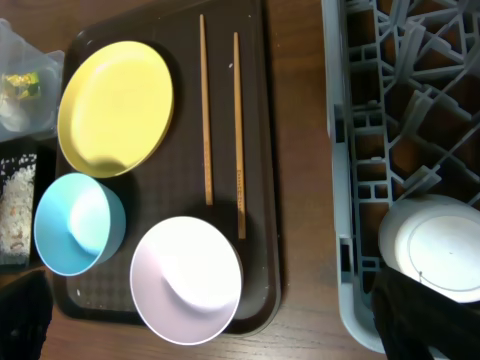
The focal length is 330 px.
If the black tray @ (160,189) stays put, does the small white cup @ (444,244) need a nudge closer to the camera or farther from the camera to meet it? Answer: Farther
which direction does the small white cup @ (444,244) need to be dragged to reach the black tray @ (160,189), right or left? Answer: Left
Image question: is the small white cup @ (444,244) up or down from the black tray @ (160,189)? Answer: Down
